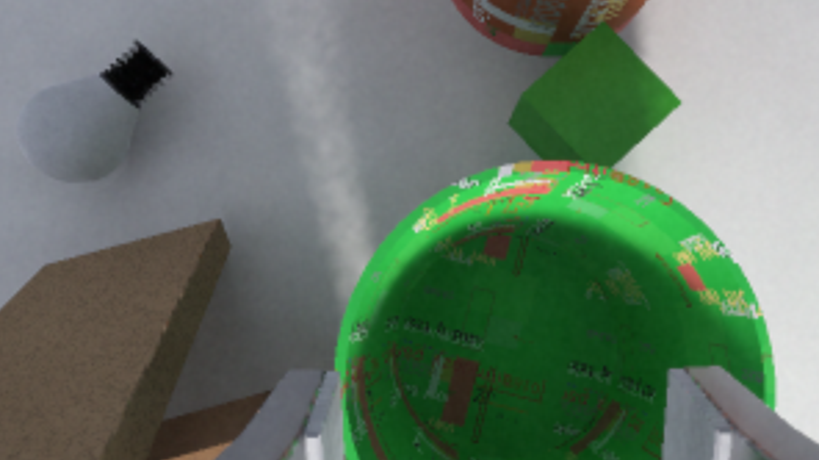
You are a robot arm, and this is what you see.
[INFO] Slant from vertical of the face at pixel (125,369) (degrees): 28
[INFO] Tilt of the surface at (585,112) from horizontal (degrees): 0
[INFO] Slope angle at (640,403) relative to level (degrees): 85
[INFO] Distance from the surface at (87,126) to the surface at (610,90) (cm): 16.8
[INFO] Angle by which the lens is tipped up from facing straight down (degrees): 6
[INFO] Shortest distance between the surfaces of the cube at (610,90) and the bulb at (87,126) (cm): 11.9
